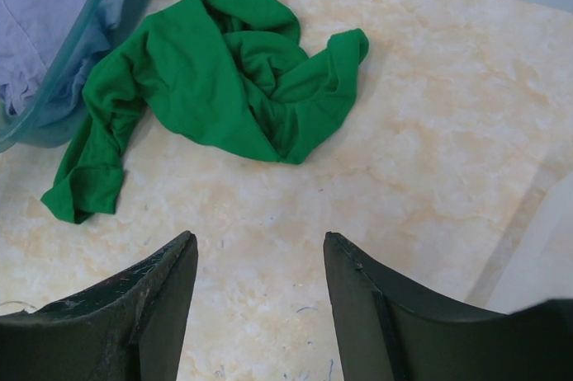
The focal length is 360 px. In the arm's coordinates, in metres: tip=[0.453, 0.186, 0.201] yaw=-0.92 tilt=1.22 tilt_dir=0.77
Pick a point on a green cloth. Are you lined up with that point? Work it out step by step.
Green cloth: pixel (227, 80)
Where the gripper would land if it went straight down: (330, 277)
Gap right in the picture ≈ -0.082 m
Gap up in the picture ≈ 0.183 m
Picture right, in the arm's axes = (cos(yaw), sin(yaw)) = (cos(-0.92), sin(-0.92)) = (0.606, -0.796)
Picture up, in the arm's axes = (-sin(yaw), cos(yaw)) = (0.796, 0.606)
Move = gap right × picture right + gap up × picture up = -0.082 × (0.606, -0.796) + 0.183 × (0.796, 0.606) = (0.096, 0.176) m
Goal = tip + move = (0.453, 0.186) + (0.096, 0.176) = (0.549, 0.362) m
Distance to move = √(0.096² + 0.176²) = 0.200 m
Lined up (within 0.02 m)? 0.200 ≥ 0.02, so no
